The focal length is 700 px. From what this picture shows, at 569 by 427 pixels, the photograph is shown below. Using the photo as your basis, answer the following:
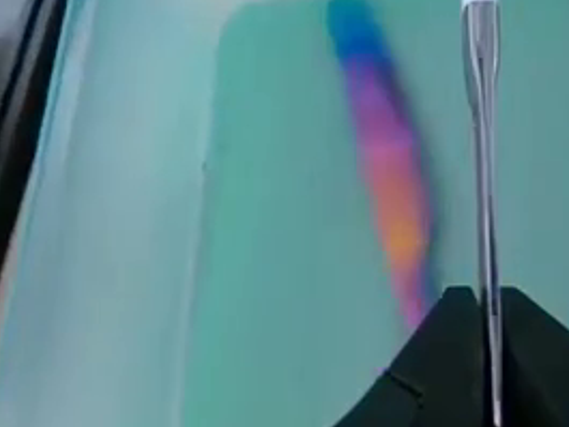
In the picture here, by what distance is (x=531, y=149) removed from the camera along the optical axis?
213mm

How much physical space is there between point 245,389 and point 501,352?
0.158m

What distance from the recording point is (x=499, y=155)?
218mm

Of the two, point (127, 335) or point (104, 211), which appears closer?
point (127, 335)

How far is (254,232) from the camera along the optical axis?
25.0cm

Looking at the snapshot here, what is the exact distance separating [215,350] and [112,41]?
15.2 centimetres

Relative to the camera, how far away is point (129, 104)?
0.300m

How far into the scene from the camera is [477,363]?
7.6cm

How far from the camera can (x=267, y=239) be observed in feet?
0.812

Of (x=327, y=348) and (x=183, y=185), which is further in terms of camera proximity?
(x=183, y=185)

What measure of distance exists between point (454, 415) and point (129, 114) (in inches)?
9.95

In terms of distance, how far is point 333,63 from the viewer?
10.26 inches

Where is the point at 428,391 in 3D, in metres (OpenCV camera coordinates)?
(0.015, 0.018, 0.069)

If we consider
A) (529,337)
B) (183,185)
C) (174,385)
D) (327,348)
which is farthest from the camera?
(183,185)

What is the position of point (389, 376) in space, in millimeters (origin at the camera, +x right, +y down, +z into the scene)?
(11, 17, 74)

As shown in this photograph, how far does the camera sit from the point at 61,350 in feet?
0.887

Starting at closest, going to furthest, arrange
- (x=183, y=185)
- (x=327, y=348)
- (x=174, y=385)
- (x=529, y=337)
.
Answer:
(x=529, y=337), (x=327, y=348), (x=174, y=385), (x=183, y=185)

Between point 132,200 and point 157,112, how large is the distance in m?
0.038

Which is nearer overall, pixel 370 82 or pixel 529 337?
pixel 529 337

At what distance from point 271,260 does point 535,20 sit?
0.404 feet

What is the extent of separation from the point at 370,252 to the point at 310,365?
4.1 centimetres

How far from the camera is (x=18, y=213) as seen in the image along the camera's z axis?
0.313m

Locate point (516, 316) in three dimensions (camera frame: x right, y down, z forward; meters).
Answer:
(0.031, 0.014, 0.089)
